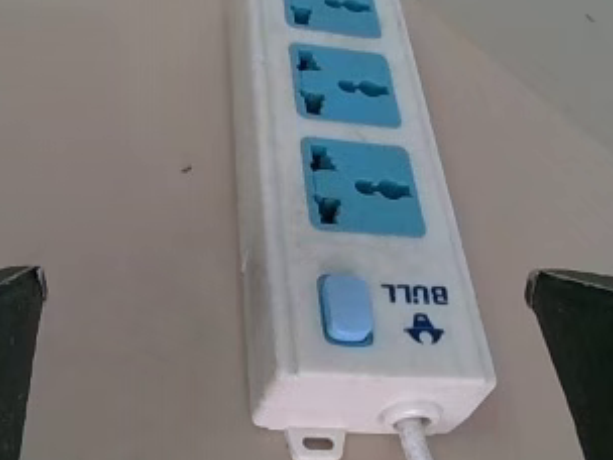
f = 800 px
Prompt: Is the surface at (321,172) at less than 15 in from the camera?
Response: Yep

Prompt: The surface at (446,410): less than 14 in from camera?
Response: Yep

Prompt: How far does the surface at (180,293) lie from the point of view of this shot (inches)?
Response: 9.8 in

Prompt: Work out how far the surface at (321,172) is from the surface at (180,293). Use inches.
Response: 2.3 in

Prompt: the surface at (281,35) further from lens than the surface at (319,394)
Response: Yep

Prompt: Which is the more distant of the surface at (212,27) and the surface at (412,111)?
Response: The surface at (212,27)

